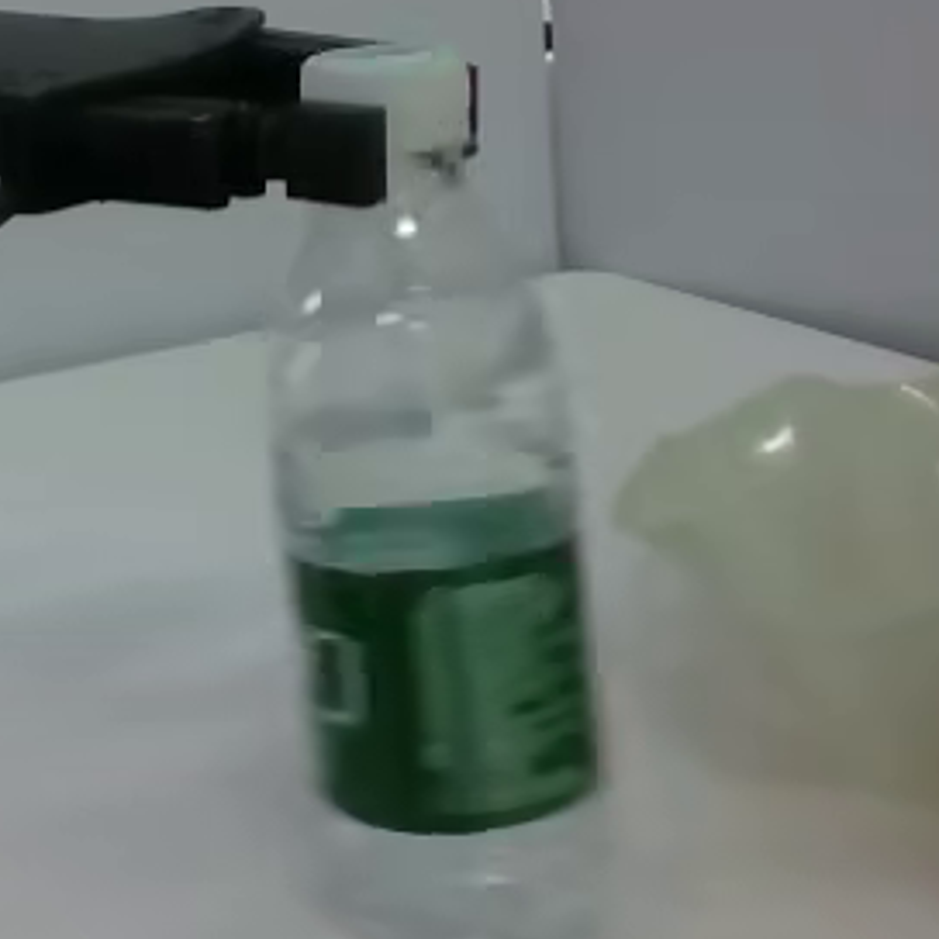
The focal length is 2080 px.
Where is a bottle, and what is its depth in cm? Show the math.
Position in the image: (419, 433)
Opposite edges: (279, 522), (571, 491)
Span in the image = √((571 − 279)² + (522 − 491)²) = 294 px
Actual span ≈ 6.2 cm
Depth = focal length × actual span ÷ span in the image = 2080 × 6.2 ÷ 294 = 43.9 cm
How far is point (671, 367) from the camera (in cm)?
84.3
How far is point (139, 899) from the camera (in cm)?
46.3
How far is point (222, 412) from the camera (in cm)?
85.0
